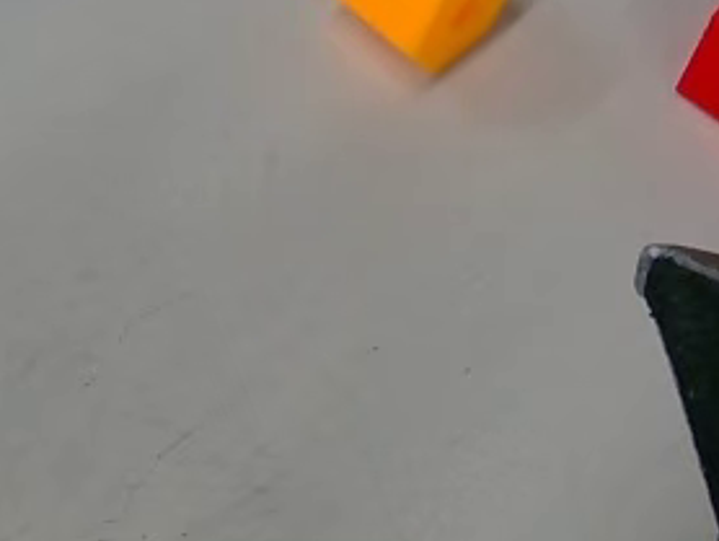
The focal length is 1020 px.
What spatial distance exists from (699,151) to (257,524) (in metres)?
0.118

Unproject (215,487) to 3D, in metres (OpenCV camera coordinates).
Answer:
(-0.027, 0.040, 0.189)

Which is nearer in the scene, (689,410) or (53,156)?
(689,410)

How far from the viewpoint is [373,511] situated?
0.189 meters

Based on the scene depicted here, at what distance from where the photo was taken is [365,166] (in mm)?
217

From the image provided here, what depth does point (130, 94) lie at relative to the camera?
22.3 cm

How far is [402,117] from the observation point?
223 millimetres

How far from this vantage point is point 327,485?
0.190 m

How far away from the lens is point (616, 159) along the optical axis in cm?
22.0

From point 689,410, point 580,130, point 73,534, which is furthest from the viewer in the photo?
point 580,130

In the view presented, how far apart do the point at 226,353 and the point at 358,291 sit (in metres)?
0.029

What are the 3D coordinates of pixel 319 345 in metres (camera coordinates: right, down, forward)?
(-0.008, 0.014, 0.201)

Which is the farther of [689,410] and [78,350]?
[78,350]

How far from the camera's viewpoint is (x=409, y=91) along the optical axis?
0.226 meters

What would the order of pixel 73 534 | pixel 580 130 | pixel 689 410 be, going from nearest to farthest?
pixel 689 410 → pixel 73 534 → pixel 580 130

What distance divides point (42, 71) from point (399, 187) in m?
0.086

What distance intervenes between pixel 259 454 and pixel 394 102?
0.082 metres

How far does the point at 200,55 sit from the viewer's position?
22.8 cm

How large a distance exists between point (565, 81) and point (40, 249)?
11.9 cm

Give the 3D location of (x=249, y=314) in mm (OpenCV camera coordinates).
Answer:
(-22, 9, 203)

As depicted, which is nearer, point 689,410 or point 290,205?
point 689,410

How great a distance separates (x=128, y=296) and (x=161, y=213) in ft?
0.065

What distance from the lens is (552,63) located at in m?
0.230
